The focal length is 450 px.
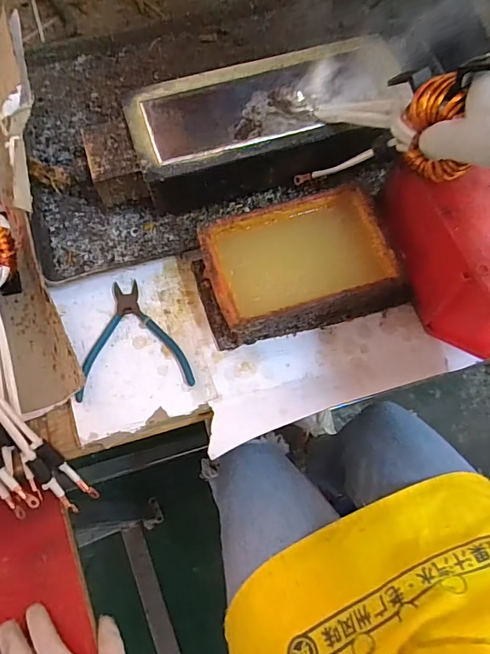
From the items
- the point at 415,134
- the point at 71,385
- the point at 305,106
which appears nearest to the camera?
the point at 415,134

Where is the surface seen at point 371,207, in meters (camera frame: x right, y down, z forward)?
(0.142, -0.133, 0.505)

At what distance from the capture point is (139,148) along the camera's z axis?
0.514 m

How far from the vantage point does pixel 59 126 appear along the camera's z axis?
63.4 cm

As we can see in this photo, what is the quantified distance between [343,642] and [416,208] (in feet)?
1.450

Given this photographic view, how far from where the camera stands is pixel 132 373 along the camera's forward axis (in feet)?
1.652

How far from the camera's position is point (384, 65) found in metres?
0.544

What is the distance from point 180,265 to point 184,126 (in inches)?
6.38

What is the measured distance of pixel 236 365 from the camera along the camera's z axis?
504 millimetres

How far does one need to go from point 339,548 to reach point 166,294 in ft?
1.122

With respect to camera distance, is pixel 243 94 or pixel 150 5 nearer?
pixel 243 94

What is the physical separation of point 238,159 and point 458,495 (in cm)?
45.2

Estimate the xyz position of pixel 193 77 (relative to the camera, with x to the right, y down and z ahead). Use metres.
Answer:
(-0.064, -0.309, 0.560)

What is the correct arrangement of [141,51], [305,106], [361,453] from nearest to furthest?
[305,106], [361,453], [141,51]

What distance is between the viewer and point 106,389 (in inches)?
19.53

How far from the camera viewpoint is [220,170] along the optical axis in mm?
518

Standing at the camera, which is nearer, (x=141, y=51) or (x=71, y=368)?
(x=71, y=368)

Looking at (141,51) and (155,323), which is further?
(141,51)

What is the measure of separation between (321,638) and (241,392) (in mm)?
246

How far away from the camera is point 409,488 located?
51.0 centimetres

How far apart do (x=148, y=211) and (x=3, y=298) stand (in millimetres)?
215

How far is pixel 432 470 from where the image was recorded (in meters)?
0.535

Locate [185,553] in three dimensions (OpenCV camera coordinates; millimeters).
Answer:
(-149, 565, 1113)
